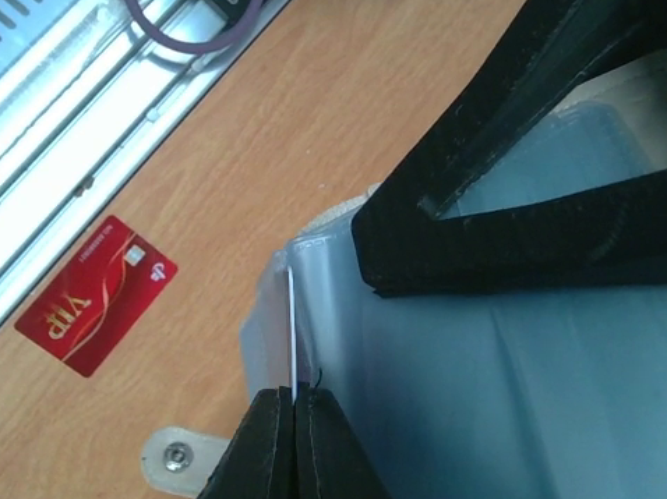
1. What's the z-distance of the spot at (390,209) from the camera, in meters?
About 0.096 m.
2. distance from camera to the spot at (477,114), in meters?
About 0.089 m.
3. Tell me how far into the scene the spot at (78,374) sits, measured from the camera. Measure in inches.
About 12.5 in.
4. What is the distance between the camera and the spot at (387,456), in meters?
About 0.091 m.
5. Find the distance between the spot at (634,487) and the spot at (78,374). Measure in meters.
About 0.314 m.
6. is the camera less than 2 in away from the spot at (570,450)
No.
